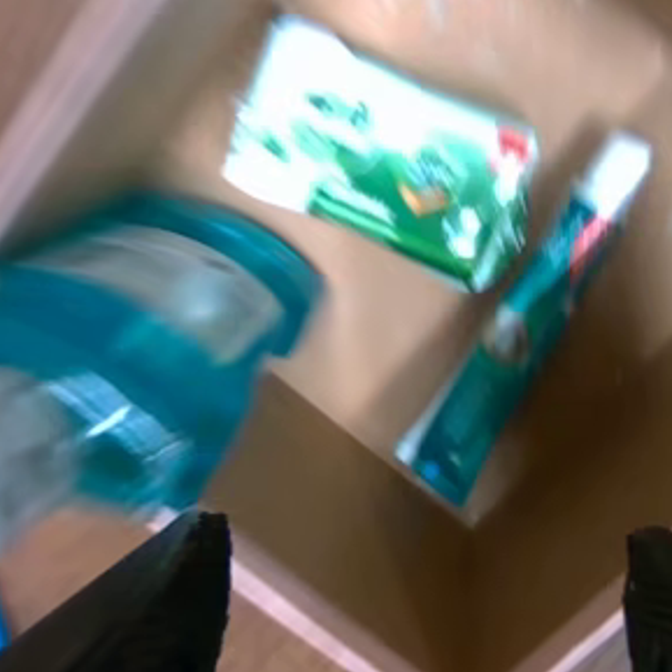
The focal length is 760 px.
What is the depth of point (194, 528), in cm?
8.6
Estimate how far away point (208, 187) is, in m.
0.274
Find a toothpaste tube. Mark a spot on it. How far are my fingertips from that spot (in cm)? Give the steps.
Where the fingertips would meet: at (416, 553), depth ≈ 9.5 cm
Toothpaste tube: at (445, 447), depth ≈ 28.2 cm
Ahead = object depth - fingertip depth = 28.2 - 9.5 = 18.7 cm
Right of the fingertips ≈ 0.9 cm
Down from the fingertips ≈ 2.7 cm
Straight-line distance = sqrt(ahead^2 + right^2 + down^2) = sqrt(18.7^2 + 0.9^2 + 2.7^2) = 18.9 cm
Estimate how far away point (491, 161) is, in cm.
23.8
